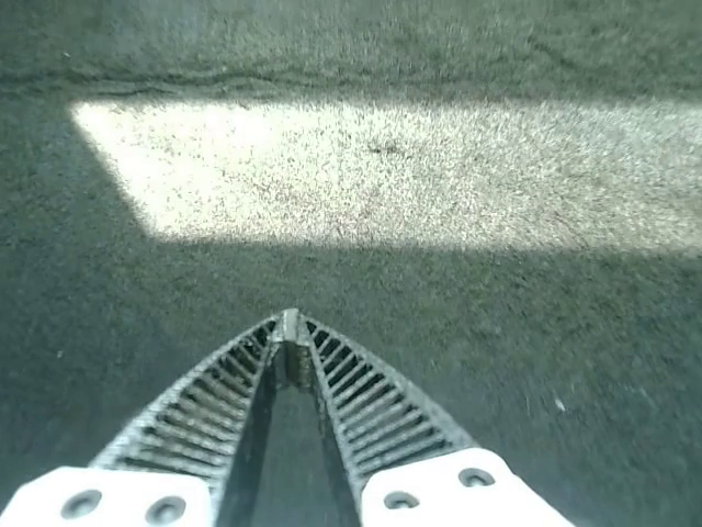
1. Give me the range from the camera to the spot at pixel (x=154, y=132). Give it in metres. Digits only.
0.231
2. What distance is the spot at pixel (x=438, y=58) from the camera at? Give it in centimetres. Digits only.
23.5
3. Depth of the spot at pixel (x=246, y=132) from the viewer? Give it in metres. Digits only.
0.229
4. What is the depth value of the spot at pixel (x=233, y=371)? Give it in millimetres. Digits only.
104
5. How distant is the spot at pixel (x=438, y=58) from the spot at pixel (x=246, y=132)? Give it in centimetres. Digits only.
9.6
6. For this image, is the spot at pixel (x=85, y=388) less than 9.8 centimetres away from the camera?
no
